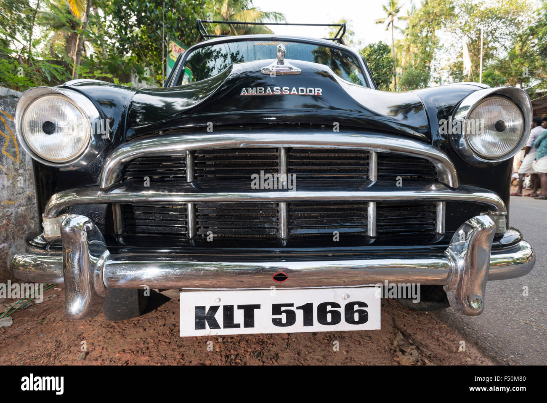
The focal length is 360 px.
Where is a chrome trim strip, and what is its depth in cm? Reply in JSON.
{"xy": [267, 196], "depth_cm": 97.6}
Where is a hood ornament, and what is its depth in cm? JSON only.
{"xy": [280, 65], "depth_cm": 117.2}
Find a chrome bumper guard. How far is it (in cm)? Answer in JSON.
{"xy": [184, 272], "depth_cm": 91.1}
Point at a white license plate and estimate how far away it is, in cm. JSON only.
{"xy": [279, 311], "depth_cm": 100.1}
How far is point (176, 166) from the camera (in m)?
1.071
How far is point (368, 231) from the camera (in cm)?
107.5
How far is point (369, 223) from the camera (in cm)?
107.0
